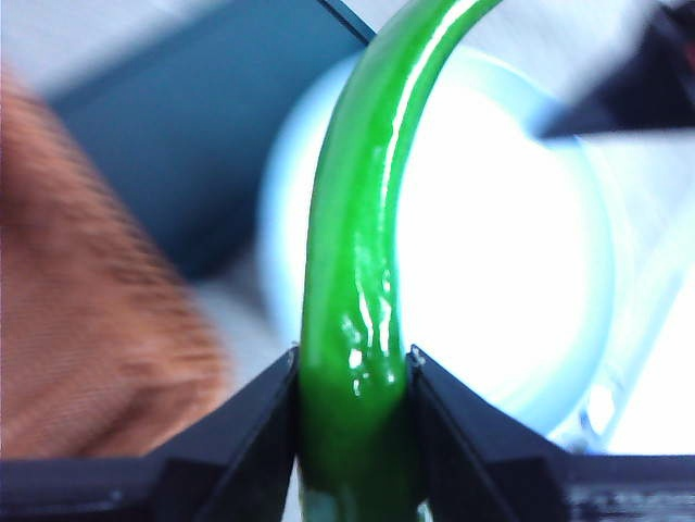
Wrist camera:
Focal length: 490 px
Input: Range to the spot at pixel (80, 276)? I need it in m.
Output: 0.299
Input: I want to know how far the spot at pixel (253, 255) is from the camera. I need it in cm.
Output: 34.2
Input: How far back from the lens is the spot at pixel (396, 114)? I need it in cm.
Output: 11.6
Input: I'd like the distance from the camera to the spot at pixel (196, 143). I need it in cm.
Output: 35.6
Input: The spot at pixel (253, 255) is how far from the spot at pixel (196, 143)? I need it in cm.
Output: 9.3
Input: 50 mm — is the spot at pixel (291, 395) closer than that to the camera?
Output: No.
